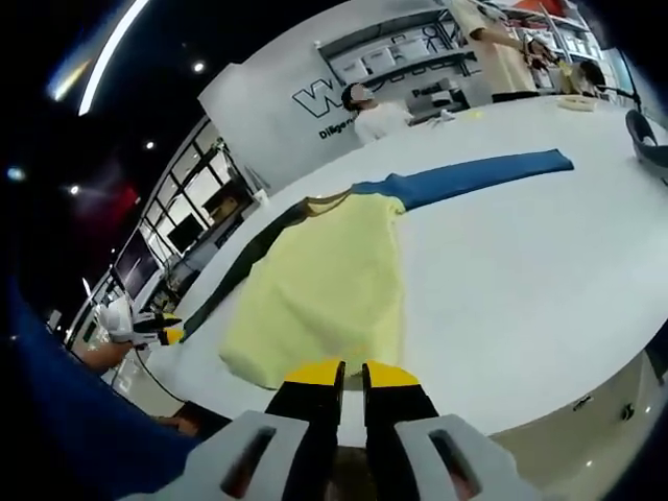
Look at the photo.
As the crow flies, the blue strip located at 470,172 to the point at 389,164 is 11.7 inches.
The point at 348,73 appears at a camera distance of 62.3 inches.
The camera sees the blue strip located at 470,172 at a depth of 12.1 inches.
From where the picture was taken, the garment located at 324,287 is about 10.3 inches away.
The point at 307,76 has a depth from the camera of 79.1 inches.
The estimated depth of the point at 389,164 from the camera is 22.2 inches.
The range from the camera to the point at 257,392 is 7.5 inches.
